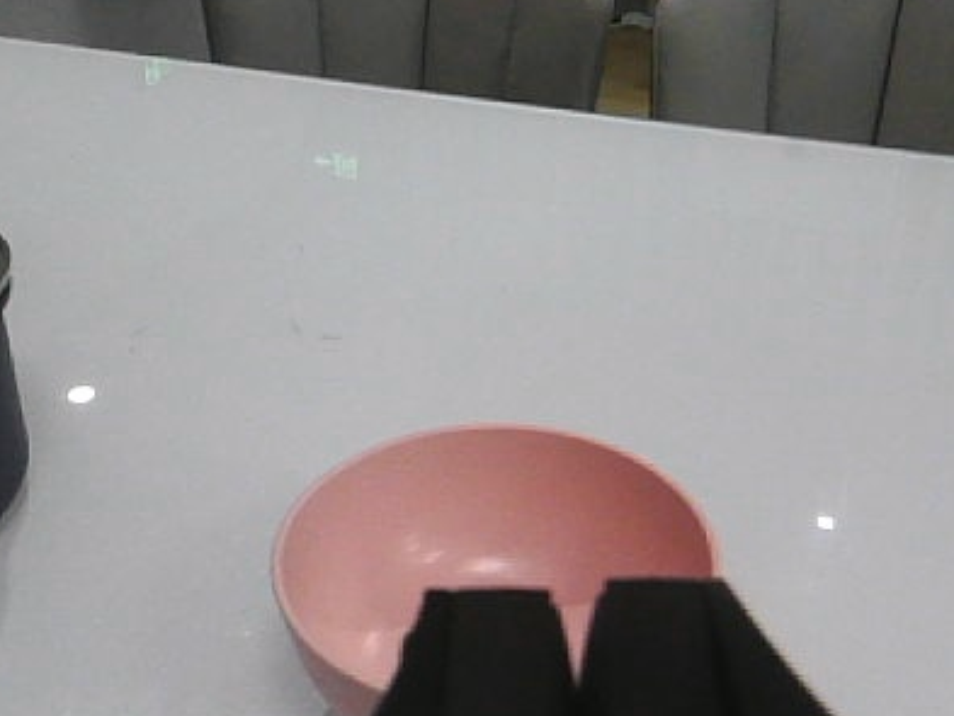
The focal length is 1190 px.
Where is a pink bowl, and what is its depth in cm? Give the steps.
Pixel: (477, 503)
Endpoints: (283, 607), (683, 496)
Size in pixels = √((683 − 283)² + (607 − 496)²) = 415 px
Real size ≈ 13.0 cm
Distance from the camera = focal length × real size ÷ size in pixels = 1190 × 13.0 ÷ 415 = 37.3 cm
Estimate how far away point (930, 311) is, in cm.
64.4
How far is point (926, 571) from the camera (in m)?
0.453
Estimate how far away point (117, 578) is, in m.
0.427
